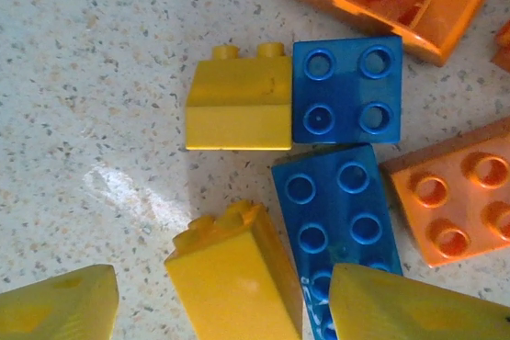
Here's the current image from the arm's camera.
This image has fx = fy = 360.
If y coordinates were measured upward from the bottom edge of the photo, which of the long blue brick seen at x=340, y=219 or the sloped yellow brick seen at x=239, y=113 would have the larger y? Answer: the sloped yellow brick
A point one quarter of the way from the sloped yellow brick seen at x=239, y=113 toward the long blue brick seen at x=340, y=219 lies on which side of the sloped yellow brick seen at x=239, y=113, right or left? Answer: right
Sweeping across the image from its right edge, which of the long blue brick seen at x=340, y=219 or the sloped yellow brick seen at x=239, y=113 would the gripper draw level with first? Answer: the long blue brick
Suppose a robot drags the square blue brick seen at x=346, y=90 a little to the right. Relative to the image, is that away from the centre or toward the centre? Answer: away from the centre
If this photo were turned upside down, which would then appear higher in it: the sloped yellow brick seen at x=239, y=113 or the long blue brick seen at x=340, y=219? Answer: the long blue brick
